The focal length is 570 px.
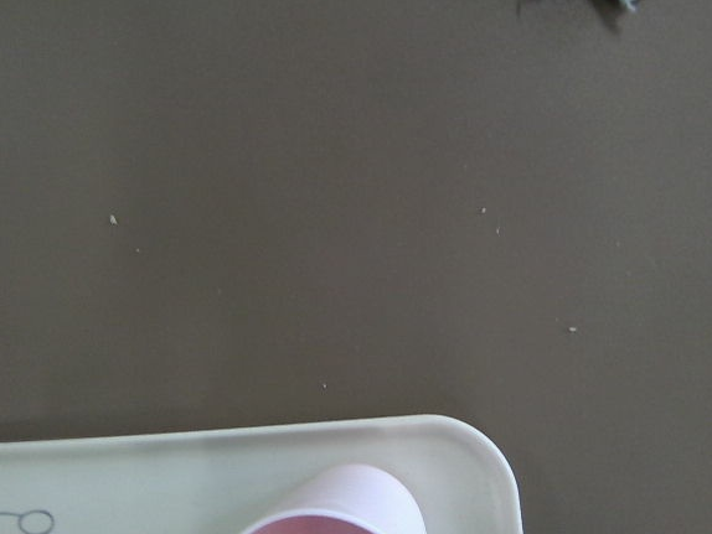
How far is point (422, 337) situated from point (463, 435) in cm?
4.4

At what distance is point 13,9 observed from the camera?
285 millimetres

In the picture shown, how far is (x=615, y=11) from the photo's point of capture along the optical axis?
240 millimetres

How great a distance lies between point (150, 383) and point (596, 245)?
0.208m

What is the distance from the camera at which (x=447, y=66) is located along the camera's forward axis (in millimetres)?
251

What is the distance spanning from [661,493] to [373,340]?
5.20 inches

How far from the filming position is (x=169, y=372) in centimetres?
26.6

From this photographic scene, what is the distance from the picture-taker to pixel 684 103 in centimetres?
23.5

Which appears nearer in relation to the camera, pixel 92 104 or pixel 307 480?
pixel 307 480

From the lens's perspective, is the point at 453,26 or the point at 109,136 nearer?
the point at 453,26

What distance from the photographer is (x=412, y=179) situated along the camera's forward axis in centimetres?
25.2

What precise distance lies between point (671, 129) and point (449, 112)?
0.090 m

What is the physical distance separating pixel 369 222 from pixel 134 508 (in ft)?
0.566

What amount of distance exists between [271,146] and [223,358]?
3.92 inches

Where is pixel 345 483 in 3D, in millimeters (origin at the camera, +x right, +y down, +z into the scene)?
(-4, 89, 234)

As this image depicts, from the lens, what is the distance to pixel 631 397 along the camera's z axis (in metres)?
0.235

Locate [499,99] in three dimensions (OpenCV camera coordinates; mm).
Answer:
(61, -72, 247)

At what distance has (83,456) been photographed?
0.270m

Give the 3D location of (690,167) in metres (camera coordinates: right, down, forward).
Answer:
(0.135, -0.040, 0.234)

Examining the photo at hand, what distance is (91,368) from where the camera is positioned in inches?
10.73

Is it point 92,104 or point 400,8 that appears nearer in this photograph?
point 400,8
